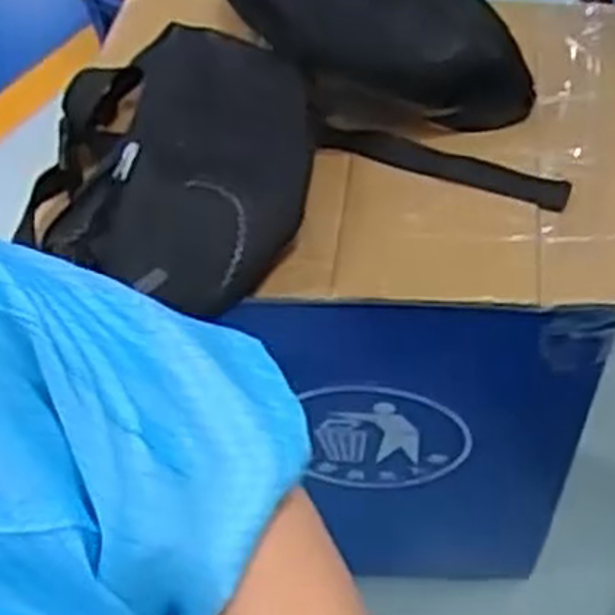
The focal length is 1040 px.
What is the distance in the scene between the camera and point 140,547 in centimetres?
30.1

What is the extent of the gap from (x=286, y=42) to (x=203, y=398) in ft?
1.701

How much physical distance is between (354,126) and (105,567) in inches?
21.75

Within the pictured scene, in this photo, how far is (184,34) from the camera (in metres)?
0.835

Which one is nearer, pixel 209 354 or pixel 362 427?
pixel 209 354

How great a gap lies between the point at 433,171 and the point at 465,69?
8.5cm

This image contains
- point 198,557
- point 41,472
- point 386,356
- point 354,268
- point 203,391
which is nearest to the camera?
point 41,472

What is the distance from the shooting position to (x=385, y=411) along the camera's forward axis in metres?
0.875

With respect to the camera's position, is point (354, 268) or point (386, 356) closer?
point (354, 268)

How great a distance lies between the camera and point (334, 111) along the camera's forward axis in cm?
80.7

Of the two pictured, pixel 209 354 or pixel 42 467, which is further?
pixel 209 354

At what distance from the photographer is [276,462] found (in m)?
0.364

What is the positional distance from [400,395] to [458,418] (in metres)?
0.063

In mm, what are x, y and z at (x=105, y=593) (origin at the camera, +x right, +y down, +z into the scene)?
(-56, 80, 298)

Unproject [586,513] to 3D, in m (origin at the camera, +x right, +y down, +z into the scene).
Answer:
(0.345, 0.255, 1.251)

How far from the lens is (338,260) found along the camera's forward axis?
0.718m

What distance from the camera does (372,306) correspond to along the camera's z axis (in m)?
0.713

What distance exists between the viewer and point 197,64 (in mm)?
827

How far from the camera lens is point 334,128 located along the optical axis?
787 mm

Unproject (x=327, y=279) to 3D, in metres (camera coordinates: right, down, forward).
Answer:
(0.014, -0.019, 0.710)

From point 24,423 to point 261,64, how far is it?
58.2 centimetres

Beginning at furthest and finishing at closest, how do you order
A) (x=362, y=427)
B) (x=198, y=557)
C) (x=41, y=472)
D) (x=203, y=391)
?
(x=362, y=427) > (x=203, y=391) > (x=198, y=557) > (x=41, y=472)

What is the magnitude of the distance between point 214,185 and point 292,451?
1.209 feet
